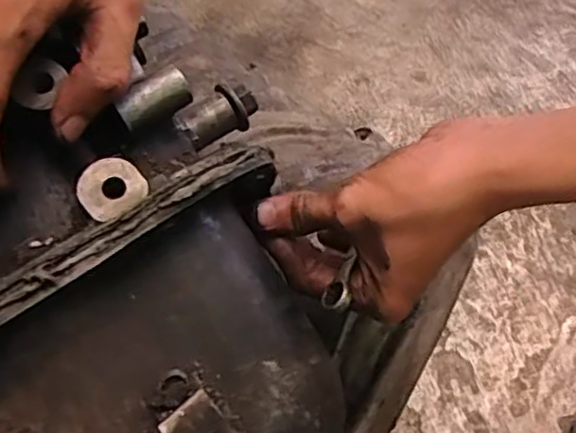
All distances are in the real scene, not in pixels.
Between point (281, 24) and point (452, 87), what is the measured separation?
466mm

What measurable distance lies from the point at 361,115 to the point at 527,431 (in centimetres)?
69.6

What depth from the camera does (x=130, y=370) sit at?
24.6 centimetres

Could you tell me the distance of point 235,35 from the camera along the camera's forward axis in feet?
5.00

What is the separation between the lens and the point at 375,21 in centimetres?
150.4

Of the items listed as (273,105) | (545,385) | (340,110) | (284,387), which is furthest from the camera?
(340,110)

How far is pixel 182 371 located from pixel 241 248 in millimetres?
56

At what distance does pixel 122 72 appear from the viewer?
234 mm

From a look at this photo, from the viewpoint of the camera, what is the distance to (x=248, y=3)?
158.8 cm

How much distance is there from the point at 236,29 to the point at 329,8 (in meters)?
0.24

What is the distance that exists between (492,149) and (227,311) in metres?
0.13

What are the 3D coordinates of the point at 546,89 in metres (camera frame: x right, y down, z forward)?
(0.561, -0.275, 1.305)

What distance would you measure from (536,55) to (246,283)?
4.320ft

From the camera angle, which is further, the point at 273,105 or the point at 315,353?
the point at 273,105

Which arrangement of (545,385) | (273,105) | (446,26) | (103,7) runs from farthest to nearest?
(446,26) > (545,385) > (273,105) > (103,7)

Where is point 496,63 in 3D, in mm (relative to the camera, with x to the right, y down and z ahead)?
(475, -350, 1374)

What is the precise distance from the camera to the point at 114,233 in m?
0.23

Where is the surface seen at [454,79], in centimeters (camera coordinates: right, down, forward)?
(37.2, -30.7, 135.5)

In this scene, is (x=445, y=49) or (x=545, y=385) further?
(x=445, y=49)

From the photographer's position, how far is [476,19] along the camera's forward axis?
1.48 meters

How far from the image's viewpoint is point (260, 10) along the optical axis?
61.53 inches

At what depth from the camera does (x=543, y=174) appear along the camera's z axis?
0.26 meters

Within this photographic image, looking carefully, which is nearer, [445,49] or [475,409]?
[475,409]
